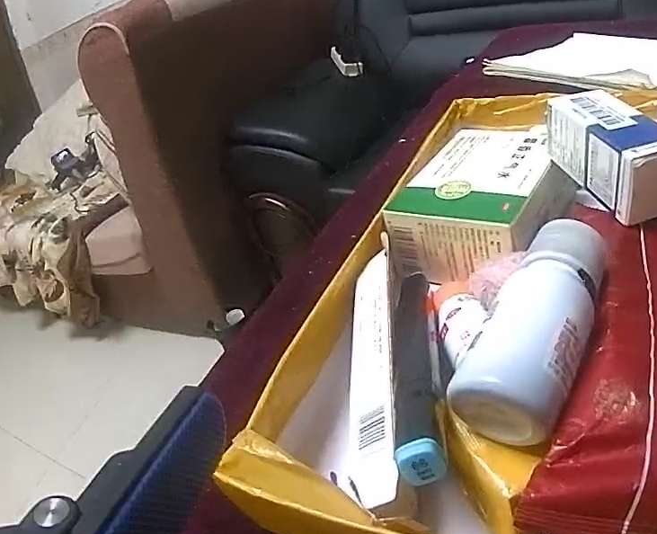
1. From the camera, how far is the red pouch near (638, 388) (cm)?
Depth: 14.2 cm.
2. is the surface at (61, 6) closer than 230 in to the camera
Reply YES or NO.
YES
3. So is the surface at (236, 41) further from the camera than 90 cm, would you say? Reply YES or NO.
YES
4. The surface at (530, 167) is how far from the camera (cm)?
27.1 cm or so.
